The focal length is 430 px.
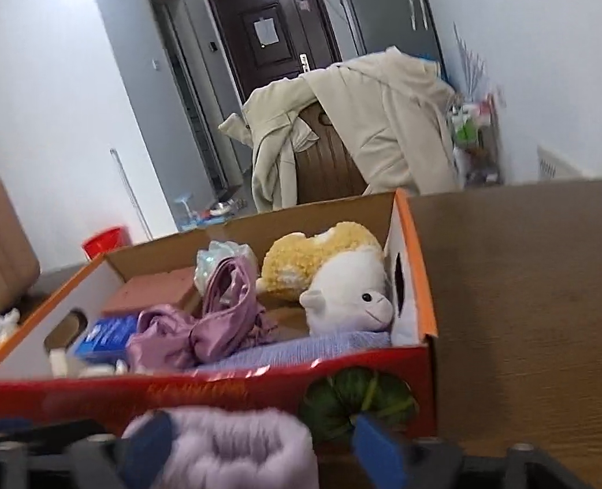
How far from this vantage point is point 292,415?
0.646 feet

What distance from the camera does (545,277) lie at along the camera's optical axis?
1.040 ft

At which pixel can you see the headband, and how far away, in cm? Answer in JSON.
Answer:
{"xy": [240, 469], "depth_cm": 15.9}

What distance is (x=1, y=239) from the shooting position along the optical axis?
1.836ft

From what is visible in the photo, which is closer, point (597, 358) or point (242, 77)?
point (597, 358)

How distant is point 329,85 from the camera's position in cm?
101.1

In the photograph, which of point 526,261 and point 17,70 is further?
point 17,70

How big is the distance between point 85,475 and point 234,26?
488.8cm

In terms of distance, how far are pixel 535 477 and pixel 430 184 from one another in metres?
0.947

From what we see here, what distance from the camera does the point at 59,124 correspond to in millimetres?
2624

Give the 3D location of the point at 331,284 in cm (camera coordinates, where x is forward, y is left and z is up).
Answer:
(29.6, -2.1, -2.7)

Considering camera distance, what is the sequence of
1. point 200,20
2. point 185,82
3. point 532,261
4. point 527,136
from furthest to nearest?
1. point 200,20
2. point 185,82
3. point 527,136
4. point 532,261

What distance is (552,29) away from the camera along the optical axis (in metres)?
0.889

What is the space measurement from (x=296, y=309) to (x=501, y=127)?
1.658 meters

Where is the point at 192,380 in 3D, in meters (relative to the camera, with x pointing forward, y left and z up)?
(0.199, 0.053, -0.066)

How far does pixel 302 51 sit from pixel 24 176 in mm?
2997

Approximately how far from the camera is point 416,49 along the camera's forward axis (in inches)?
102.80

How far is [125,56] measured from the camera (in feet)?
8.337
